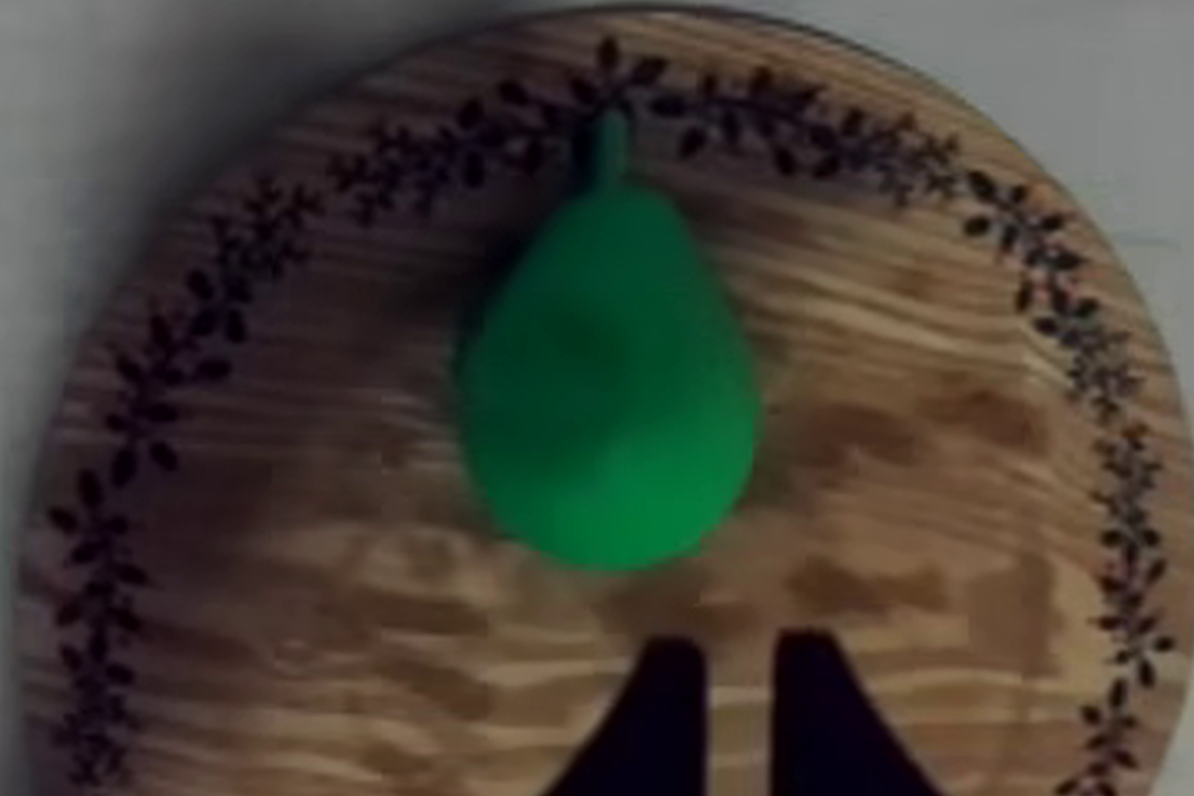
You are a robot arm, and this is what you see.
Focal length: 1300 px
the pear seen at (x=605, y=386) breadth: 0.06 metres
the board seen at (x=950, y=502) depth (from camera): 0.33 metres
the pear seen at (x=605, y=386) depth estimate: 0.24 metres
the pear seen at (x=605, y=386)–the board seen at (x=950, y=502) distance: 0.12 metres
